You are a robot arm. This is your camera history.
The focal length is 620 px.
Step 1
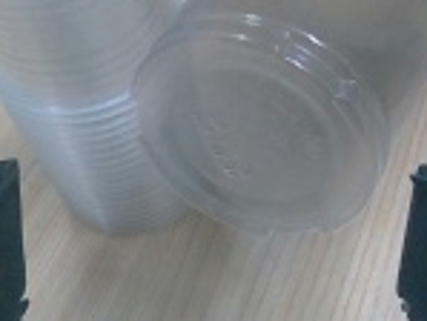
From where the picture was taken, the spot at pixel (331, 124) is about eleven centimetres away.
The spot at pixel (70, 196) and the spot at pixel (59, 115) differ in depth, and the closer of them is the spot at pixel (59, 115).
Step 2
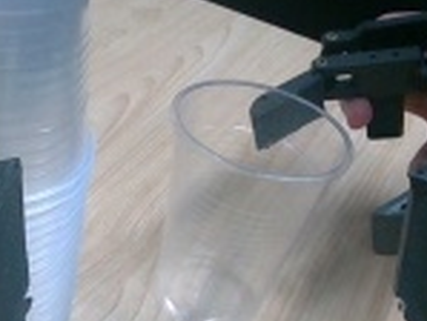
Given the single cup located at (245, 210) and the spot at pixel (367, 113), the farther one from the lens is the spot at pixel (367, 113).
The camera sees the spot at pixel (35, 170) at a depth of eighteen centimetres.
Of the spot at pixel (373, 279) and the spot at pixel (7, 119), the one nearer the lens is the spot at pixel (7, 119).
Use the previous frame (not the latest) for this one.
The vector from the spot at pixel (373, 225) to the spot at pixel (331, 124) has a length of seventeen centimetres.
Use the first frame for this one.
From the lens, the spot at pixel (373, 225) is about twenty-six centimetres away.
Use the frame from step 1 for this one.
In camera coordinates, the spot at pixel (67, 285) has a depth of twenty-six centimetres.
